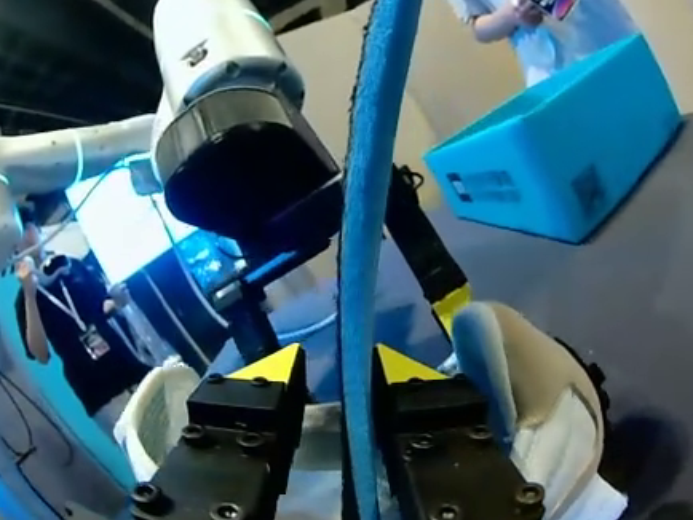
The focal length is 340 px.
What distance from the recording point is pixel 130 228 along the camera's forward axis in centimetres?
156.8

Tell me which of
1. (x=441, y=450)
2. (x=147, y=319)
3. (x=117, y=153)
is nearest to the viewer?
(x=441, y=450)

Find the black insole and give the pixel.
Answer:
(369, 150)

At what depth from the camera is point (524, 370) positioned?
88mm

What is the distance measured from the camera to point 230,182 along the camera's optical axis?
0.438ft

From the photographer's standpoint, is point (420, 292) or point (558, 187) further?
point (420, 292)

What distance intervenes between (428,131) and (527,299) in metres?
1.794

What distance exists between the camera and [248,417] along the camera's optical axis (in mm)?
76

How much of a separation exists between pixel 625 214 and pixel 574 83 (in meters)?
0.145

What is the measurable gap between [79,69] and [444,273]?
5.088 metres

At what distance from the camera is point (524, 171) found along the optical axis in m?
0.308

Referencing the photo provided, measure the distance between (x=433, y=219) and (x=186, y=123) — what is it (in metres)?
0.683

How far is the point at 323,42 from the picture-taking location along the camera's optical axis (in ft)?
5.527

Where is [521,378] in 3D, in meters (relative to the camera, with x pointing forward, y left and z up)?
(0.087, -0.052, -0.037)

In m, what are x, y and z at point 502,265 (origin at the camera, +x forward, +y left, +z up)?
(0.366, -0.183, -0.010)

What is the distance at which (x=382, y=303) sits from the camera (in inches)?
19.95

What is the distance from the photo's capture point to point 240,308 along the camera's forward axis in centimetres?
18.5

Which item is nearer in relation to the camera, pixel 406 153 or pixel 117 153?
pixel 117 153
